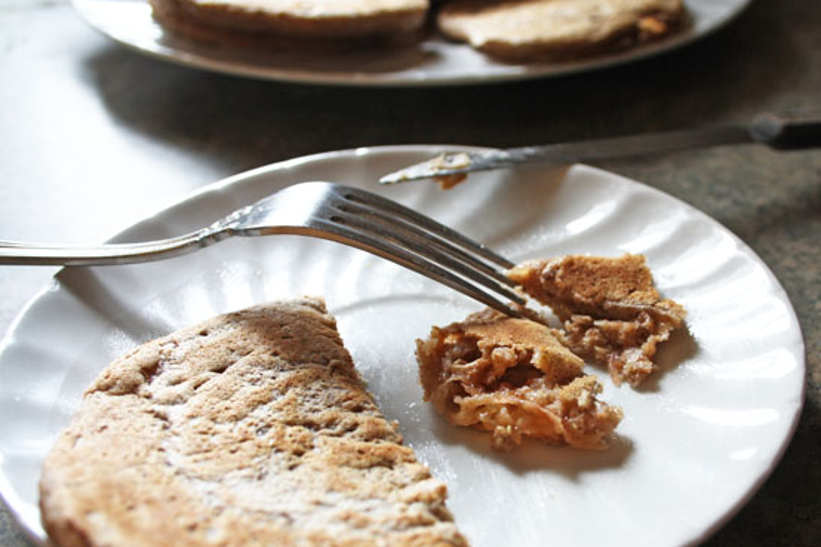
length of the fork tine near (427, 249) (centimeters):
5.4
nearer of the fork tine near (427, 249) and the food on plate near (245, 476):
food on plate
